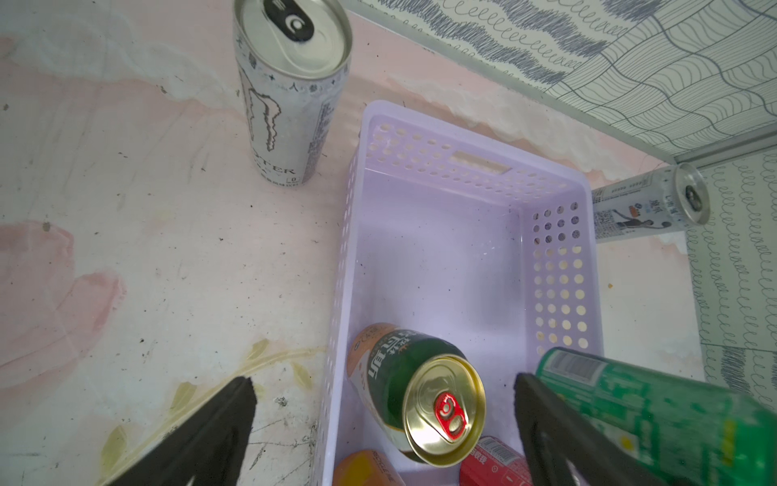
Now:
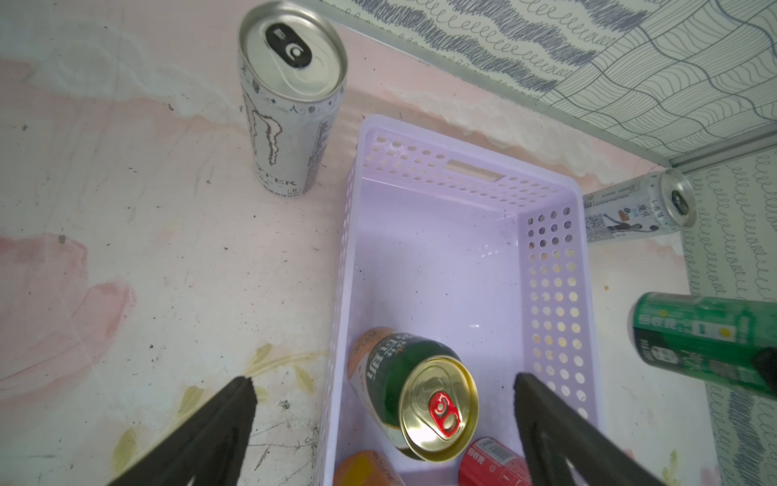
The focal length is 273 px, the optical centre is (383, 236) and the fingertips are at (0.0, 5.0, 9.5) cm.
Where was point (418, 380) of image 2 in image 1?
[423, 379]
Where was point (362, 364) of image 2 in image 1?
[363, 362]
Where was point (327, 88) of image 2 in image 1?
[330, 65]
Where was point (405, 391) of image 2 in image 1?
[409, 391]
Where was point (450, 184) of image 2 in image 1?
[454, 176]
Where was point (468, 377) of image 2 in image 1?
[474, 377]
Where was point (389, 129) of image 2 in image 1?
[394, 116]
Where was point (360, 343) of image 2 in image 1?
[361, 340]
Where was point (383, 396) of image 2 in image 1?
[386, 396]
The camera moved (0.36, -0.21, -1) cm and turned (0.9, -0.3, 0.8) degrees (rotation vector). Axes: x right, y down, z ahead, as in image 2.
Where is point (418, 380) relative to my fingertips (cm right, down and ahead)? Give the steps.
Match in image 1: (423, 379)
Lens distortion: small
Corrected for the turn = (423, 379) rotated by (-0.9, 0.3, -0.8) degrees = (427, 384)
Shift in x = 427 − 418 = 9 px, too small to triangulate
Depth by eye ≈ 16.3 cm
Right of the camera ≈ 2.1 cm
Down from the camera ≈ 8.0 cm
Offset = (right, down, depth) − fingertips = (2.1, 8.0, 16.3) − (0.0, 5.0, 9.5) = (2.1, 3.0, 6.8) cm
Between the fingers? no
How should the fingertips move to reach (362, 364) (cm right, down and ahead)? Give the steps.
Match in image 1: (363, 362)
Lens distortion: small
Corrected for the turn = (363, 362) rotated by (-0.9, 0.3, -0.8) degrees = (366, 367)
Shift in x = 366 − 362 = 4 px, too small to triangulate
Depth by eye ≈ 20.9 cm
Right of the camera ≈ -1.6 cm
Down from the camera ≈ 9.2 cm
Offset = (right, down, depth) − fingertips = (-1.6, 9.2, 20.9) − (0.0, 5.0, 9.5) = (-1.6, 4.2, 11.4) cm
Between the fingers? no
